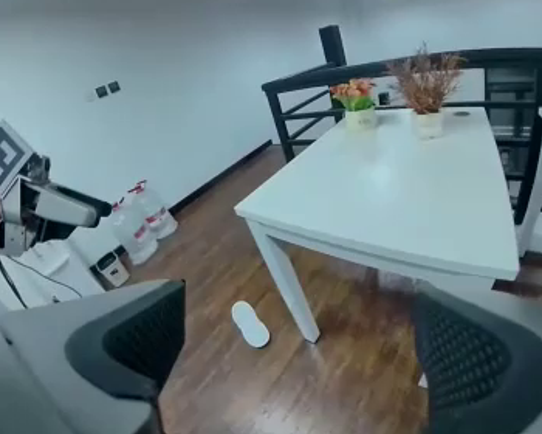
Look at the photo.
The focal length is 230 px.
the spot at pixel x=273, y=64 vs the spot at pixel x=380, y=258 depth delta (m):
2.7
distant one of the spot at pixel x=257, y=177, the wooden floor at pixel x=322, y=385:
spot at pixel x=257, y=177
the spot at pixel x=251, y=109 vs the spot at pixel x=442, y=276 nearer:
spot at pixel x=442, y=276
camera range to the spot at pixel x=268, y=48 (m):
3.0
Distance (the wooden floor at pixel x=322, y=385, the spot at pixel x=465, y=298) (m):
1.1
